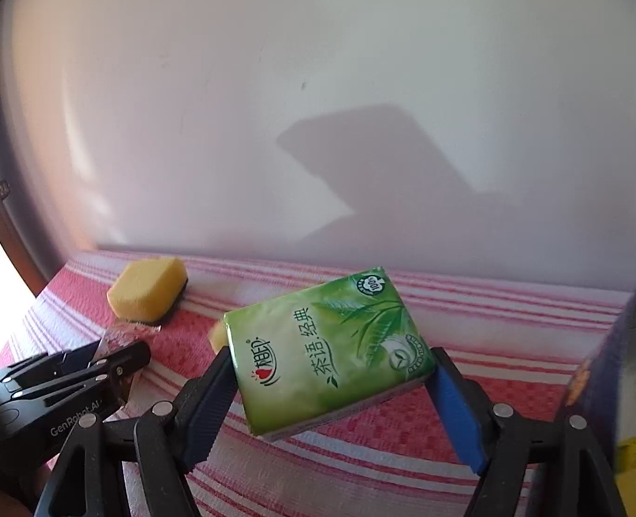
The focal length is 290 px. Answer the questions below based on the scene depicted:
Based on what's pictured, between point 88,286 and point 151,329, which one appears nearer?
point 151,329

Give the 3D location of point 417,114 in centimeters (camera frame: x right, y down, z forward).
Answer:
(6.1, -9.1, 15.7)

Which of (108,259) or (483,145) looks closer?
(483,145)

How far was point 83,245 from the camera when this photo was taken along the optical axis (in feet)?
1.410

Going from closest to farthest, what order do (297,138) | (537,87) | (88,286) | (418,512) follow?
(418,512)
(537,87)
(297,138)
(88,286)

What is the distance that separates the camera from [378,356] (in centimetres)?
9.3

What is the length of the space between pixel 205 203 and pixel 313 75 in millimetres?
159

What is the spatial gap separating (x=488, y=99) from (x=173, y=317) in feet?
0.921

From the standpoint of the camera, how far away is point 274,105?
0.183m

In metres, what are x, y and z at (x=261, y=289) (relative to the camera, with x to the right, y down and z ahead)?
(-0.046, 0.025, 0.230)

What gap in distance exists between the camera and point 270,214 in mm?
245

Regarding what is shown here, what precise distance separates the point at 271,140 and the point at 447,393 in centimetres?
19.6

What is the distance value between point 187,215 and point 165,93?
0.130 meters

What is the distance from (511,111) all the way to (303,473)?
0.234m

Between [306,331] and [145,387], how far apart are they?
5.86 inches

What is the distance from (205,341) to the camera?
0.194m

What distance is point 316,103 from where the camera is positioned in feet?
0.570

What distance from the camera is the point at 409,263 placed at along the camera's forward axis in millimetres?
227

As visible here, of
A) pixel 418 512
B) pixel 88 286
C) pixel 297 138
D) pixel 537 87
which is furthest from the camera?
pixel 88 286

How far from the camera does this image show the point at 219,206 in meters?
0.258

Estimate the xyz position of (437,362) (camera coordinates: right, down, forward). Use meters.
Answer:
(0.043, 0.037, 0.093)

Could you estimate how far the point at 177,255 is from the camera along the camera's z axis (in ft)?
1.064
